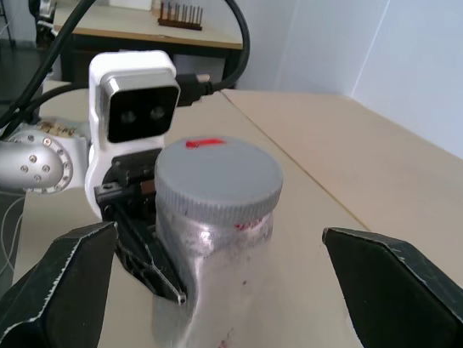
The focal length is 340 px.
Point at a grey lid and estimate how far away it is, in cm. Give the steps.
Pixel: (213, 179)
Edge pixels: (155, 180), (282, 180)
Apparent size = 282 - 155 = 127 px
Actual size: about 4.9 cm
Distance = focal length * actual size / apparent size = 340 * 4.9 / 127 = 13.1 cm
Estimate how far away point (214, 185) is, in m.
0.122
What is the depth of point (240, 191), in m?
0.120
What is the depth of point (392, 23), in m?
0.745
